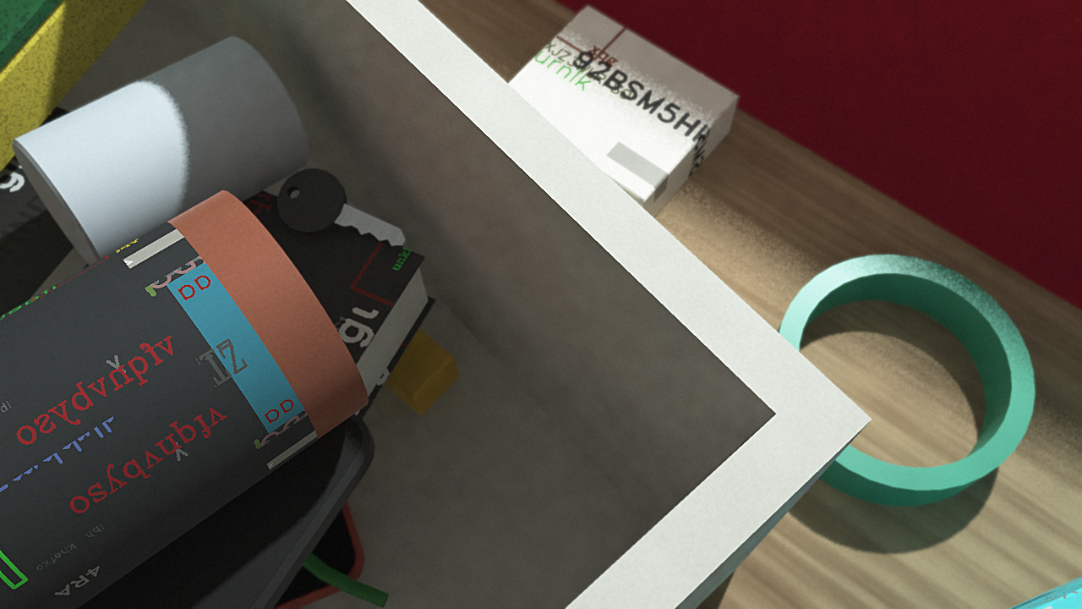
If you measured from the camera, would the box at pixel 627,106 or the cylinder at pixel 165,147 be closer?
the cylinder
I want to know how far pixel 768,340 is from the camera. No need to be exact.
about 0.19 meters
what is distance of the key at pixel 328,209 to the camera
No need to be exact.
about 0.30 meters
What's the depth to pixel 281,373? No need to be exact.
about 0.21 meters
